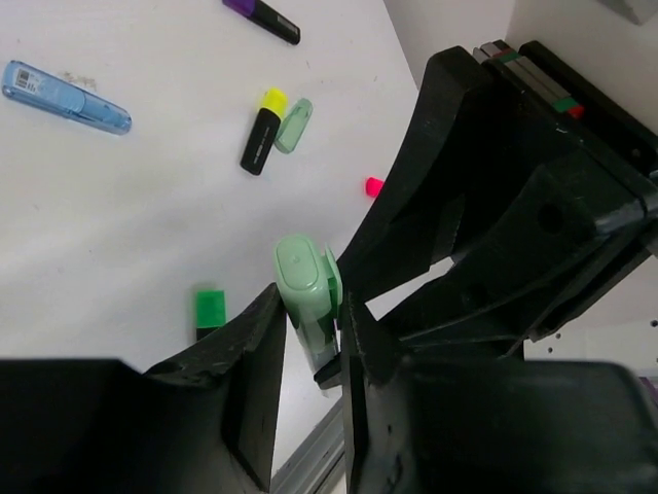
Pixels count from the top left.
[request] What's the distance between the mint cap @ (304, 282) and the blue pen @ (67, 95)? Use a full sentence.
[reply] The mint cap @ (304, 282) and the blue pen @ (67, 95) sit about 28.7 centimetres from each other.
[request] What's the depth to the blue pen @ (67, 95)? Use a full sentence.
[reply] The distance between the camera and the blue pen @ (67, 95) comes out to 29.8 centimetres.
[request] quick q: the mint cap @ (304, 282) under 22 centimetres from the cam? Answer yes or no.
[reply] yes
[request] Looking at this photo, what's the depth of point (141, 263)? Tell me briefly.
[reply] Point (141, 263) appears at a camera distance of 32.8 centimetres.
